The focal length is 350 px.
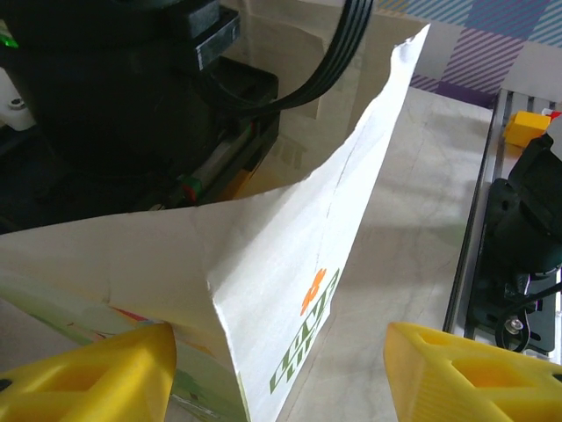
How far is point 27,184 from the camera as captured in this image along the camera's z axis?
0.103m

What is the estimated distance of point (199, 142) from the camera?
0.371 ft

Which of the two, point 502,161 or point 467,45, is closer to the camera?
point 502,161

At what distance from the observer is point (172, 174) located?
109 millimetres

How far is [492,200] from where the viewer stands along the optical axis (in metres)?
0.398

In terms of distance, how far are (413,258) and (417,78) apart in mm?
382

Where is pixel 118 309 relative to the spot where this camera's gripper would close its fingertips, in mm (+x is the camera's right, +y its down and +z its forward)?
(-44, -8, 2)

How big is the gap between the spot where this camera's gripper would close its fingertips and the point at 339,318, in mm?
241

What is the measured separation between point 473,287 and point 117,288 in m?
0.346

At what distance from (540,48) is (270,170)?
1.711ft

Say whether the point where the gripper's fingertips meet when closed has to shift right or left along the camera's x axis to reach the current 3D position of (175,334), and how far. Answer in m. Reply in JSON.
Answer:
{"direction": "left", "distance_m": 0.029}

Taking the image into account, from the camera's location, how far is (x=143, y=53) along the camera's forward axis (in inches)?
3.04

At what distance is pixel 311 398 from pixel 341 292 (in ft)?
0.324

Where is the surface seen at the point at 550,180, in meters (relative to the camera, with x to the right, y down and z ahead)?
(0.208, -0.024, 0.258)

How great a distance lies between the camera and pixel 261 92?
139 millimetres

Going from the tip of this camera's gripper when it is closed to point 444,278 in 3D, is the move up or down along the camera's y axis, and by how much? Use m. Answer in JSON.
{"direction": "down", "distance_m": 0.031}

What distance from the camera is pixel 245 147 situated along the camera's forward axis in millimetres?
136

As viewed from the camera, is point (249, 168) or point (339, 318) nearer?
point (249, 168)

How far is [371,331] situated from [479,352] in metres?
0.257

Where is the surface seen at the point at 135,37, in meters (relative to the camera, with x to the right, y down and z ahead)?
(-0.031, -0.038, 0.075)

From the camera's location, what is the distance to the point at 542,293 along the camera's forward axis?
1.042 ft

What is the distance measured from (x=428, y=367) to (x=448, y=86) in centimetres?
62.5

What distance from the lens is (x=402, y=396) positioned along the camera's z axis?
8.2 centimetres

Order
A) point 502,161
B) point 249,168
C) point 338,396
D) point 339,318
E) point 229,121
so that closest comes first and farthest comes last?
point 229,121
point 249,168
point 338,396
point 339,318
point 502,161

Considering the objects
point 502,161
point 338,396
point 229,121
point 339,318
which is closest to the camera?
point 229,121

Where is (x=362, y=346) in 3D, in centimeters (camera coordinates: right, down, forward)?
(7.6, 11.9, 30.4)

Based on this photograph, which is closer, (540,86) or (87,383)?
(87,383)
